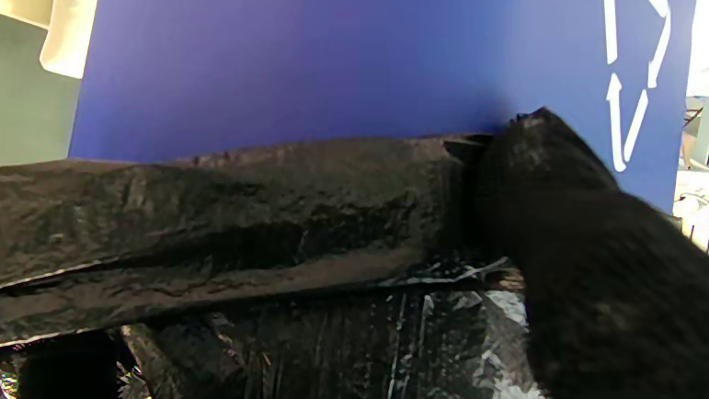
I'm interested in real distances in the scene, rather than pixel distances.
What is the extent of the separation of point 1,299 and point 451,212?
3.04 inches

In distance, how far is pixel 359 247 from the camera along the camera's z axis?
3.31 inches

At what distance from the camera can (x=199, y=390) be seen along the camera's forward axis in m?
0.09

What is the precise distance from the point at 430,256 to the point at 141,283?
0.05m

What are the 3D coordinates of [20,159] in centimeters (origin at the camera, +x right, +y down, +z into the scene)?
(-35.2, -4.2, 50.4)

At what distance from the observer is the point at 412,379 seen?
3.63 inches

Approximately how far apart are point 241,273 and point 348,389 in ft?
0.09

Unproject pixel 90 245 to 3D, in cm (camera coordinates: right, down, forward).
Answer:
(-4.3, 0.8, 7.9)

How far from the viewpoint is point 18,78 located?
490mm

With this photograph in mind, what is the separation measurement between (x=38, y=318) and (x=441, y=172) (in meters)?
0.07

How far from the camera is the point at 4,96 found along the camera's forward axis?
1.579ft

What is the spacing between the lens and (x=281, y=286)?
83 mm

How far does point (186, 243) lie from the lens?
0.08 meters

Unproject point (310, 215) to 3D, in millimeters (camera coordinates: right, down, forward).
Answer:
(-7, 3, 83)

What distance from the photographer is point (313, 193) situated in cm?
8.3

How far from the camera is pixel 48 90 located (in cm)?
51.6

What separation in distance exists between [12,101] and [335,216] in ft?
1.78

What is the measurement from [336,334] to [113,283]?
39 millimetres
